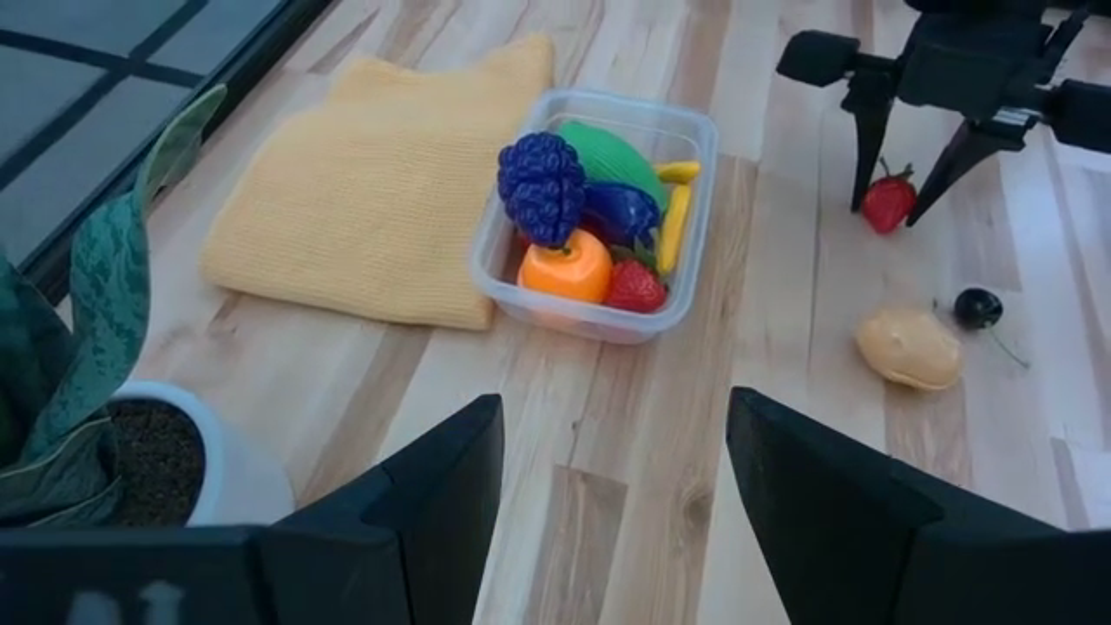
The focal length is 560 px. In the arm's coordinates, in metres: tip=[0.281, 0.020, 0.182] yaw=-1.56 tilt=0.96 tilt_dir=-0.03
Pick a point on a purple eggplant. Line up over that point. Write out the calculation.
Purple eggplant: pixel (618, 209)
Going straight down, the gripper lands at: (563, 591)
Offset right in the image ≈ 0.028 m
Offset up in the image ≈ 0.191 m
Image right, in the arm's axes = (cos(yaw), sin(yaw)) = (cos(-1.56), sin(-1.56)) = (0.011, -1.000)
Image up, in the arm's axes = (-sin(yaw), cos(yaw)) = (1.000, 0.011)
Move = offset right × image right + offset up × image up = 0.028 × (0.011, -1.000) + 0.191 × (1.000, 0.011) = (0.191, -0.026) m
Target = tip + move = (0.281, 0.020) + (0.191, -0.026) = (0.472, -0.006) m
Length of the move = √(0.191² + (-0.026)²) = 0.193 m
Lined up to begin with (within 0.02 m)? 0.193 ≥ 0.02, so no
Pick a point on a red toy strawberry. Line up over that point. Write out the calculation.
Red toy strawberry: pixel (889, 200)
Going straight down, the gripper lands at: (563, 591)
Offset right in the image ≈ 0.216 m
Offset up in the image ≈ 0.232 m
Image right, in the arm's axes = (cos(yaw), sin(yaw)) = (cos(-1.56), sin(-1.56)) = (0.011, -1.000)
Image up, in the arm's axes = (-sin(yaw), cos(yaw)) = (1.000, 0.011)
Move = offset right × image right + offset up × image up = 0.216 × (0.011, -1.000) + 0.232 × (1.000, 0.011) = (0.234, -0.213) m
Target = tip + move = (0.281, 0.020) + (0.234, -0.213) = (0.515, -0.193) m
Length of the move = √(0.234² + (-0.213)²) = 0.316 m
Lined up to begin with (within 0.02 m)? 0.316 ≥ 0.02, so no
